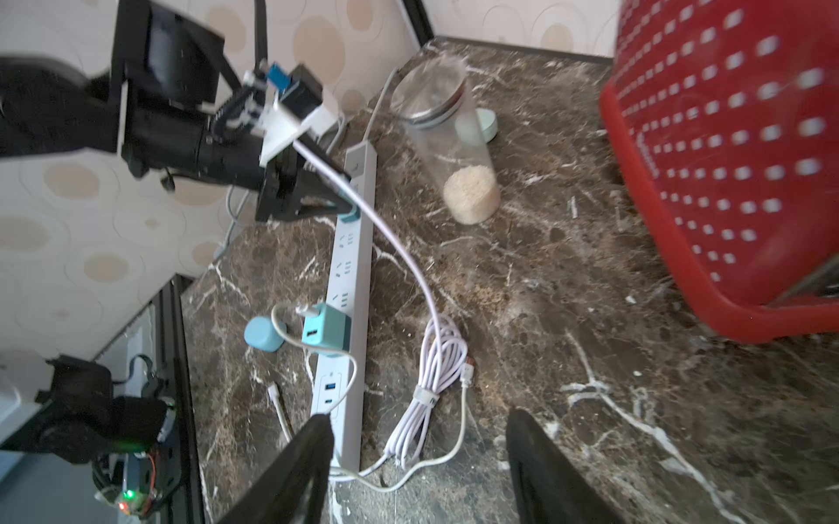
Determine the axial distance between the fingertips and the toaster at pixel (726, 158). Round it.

10 centimeters

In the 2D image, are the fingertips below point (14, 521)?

no

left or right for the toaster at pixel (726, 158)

right

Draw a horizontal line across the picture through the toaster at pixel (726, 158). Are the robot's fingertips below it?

yes

